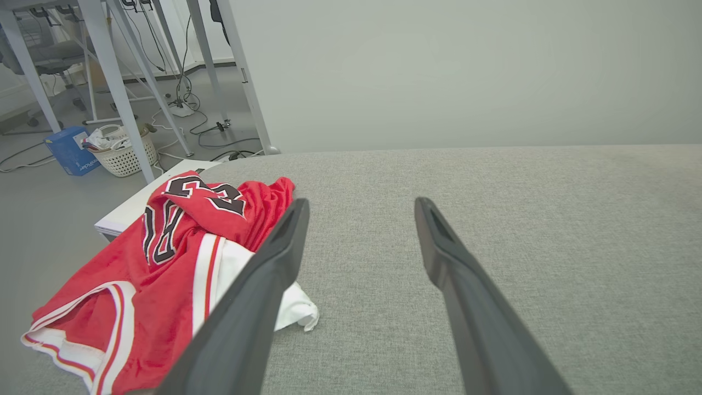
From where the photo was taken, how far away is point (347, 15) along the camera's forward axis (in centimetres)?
54.0

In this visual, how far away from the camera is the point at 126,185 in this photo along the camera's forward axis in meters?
1.185

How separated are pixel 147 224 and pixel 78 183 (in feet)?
4.981

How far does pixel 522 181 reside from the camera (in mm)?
350

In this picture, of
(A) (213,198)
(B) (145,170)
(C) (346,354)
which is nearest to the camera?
(C) (346,354)

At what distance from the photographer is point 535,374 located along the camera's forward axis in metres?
0.049

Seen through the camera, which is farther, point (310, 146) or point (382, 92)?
point (310, 146)

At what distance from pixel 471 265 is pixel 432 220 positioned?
21mm

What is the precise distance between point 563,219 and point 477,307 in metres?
0.305

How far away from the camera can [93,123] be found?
5.987 feet

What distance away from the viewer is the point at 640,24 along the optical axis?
465 millimetres

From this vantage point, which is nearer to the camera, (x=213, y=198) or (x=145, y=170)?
(x=213, y=198)

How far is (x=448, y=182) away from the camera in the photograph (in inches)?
14.21

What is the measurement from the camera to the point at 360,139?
714mm

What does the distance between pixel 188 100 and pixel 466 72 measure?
2099 millimetres

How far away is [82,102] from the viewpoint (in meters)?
2.046

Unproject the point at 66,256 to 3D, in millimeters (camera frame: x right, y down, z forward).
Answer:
(-970, 233, 868)

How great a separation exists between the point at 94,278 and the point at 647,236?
1.968 ft

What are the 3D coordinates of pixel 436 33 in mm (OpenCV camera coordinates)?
(175, -313, 535)

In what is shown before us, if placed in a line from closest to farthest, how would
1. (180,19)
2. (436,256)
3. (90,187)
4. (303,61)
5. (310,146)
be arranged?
(436,256), (303,61), (310,146), (90,187), (180,19)

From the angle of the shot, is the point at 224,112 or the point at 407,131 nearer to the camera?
the point at 407,131

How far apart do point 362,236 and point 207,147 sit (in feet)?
4.501

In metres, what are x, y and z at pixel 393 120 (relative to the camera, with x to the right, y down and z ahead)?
(0.108, -0.169, 0.667)
